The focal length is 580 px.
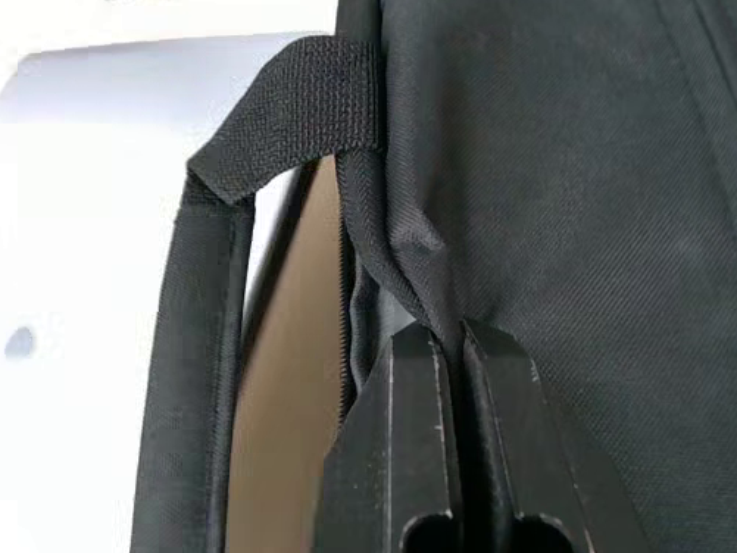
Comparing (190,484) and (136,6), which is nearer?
(190,484)

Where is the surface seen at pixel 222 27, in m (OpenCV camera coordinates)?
(-0.103, -0.178, 0.422)

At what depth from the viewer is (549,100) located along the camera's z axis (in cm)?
13.2

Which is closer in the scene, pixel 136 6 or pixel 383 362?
pixel 383 362

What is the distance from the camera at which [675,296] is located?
106 mm

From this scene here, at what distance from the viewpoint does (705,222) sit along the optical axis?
0.381ft

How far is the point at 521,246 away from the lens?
11.3 cm

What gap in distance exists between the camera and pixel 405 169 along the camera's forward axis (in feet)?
0.36

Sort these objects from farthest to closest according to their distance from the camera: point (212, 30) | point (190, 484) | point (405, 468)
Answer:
point (212, 30) > point (190, 484) > point (405, 468)

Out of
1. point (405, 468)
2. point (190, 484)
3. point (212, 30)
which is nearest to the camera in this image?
point (405, 468)

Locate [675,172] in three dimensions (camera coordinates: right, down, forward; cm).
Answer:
(6.6, -2.2, 12.2)

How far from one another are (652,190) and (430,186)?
4.8 cm

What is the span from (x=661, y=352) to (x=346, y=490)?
0.07 metres

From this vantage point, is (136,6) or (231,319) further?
(136,6)

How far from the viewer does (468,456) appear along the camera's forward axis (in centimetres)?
7.0

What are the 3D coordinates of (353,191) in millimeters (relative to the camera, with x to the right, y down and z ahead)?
(-3, -16, 109)

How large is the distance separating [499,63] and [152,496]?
11.6 cm

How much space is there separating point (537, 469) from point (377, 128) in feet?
0.23

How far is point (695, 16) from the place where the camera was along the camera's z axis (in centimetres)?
14.5

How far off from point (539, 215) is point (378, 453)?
69mm

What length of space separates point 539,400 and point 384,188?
0.05m

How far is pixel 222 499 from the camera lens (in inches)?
3.88

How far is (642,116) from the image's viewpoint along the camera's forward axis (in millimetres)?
129
